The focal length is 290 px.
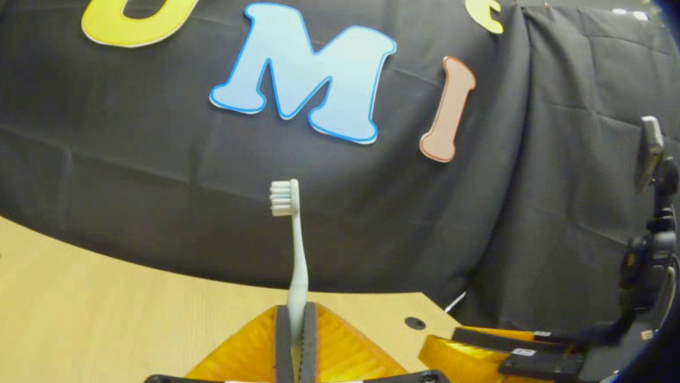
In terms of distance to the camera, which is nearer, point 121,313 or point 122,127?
point 121,313

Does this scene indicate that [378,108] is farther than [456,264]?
No

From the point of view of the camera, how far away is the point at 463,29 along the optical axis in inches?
30.05

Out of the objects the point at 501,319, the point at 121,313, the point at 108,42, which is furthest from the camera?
the point at 501,319

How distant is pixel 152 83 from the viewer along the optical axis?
0.482 meters

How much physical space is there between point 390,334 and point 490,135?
768mm

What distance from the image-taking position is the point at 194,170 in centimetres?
57.2

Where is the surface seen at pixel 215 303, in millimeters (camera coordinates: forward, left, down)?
(455, 227, 247)

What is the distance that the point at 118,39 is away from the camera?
40.5 cm

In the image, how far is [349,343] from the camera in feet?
0.311

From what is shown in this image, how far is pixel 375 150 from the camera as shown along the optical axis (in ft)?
2.348

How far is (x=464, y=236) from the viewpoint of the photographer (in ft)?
2.955

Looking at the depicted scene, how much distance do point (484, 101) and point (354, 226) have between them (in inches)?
25.84

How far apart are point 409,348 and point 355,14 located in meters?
0.935

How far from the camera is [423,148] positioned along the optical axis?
75.9 centimetres

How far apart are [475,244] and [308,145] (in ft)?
2.354

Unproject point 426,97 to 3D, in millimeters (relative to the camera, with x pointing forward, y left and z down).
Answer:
(740, -256, -300)

